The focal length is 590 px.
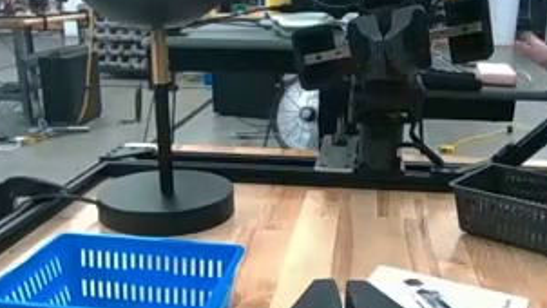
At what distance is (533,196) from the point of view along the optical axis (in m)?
0.65

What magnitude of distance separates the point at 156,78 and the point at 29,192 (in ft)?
0.65

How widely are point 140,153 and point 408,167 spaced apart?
14.70 inches

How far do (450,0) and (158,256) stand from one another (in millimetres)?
350

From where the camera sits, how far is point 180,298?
469mm

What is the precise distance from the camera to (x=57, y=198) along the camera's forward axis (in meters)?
0.68

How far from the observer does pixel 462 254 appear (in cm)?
56.1

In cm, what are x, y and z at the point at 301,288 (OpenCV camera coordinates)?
(2.4, 11.7, 50.0)

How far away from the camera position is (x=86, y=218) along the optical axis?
0.66 m

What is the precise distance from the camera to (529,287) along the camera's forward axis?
1.659 feet

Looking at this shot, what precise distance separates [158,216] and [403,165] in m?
0.32

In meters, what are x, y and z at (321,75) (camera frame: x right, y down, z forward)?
(0.049, -0.079, 0.602)

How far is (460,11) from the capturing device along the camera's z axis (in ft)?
1.81

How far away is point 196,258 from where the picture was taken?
0.46 m

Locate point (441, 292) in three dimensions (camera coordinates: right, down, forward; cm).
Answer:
(12.7, 10.5, 43.4)

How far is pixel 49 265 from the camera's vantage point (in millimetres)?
455

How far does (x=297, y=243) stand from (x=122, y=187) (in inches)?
8.87
